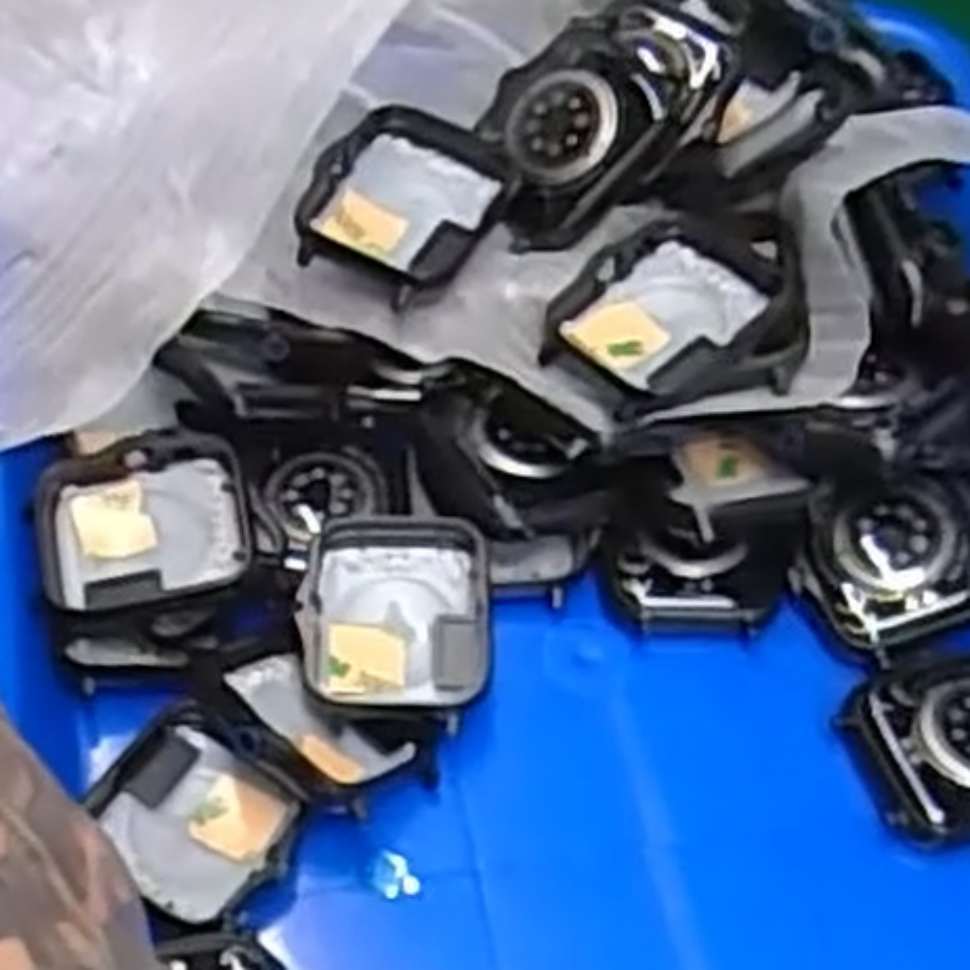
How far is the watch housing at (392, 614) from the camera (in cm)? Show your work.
Opposite edges: (392, 516), (392, 710)
Real span ~ 3.9 cm
Span in pixels = 710 - 516 = 194 px
Focal length ~ 1610 px
Distance from the camera = focal length * real span / span in pixels = 1610 * 3.9 / 194 = 32.4 cm
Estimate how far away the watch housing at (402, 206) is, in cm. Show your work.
Opposite edges: (315, 163), (482, 237)
Real span ~ 3.9 cm
Span in pixels = sqrt((482 - 315)**2 + (237 - 163)**2) = 183 px
Distance from the camera = focal length * real span / span in pixels = 1610 * 3.9 / 183 = 34.3 cm
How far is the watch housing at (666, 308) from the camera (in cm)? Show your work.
Opposite edges: (547, 310), (781, 308)
Real span ~ 4.9 cm
Span in pixels = sqrt((781 - 547)**2 + (310 - 308)**2) = 234 px
Distance from the camera = focal length * real span / span in pixels = 1610 * 4.9 / 234 = 33.7 cm
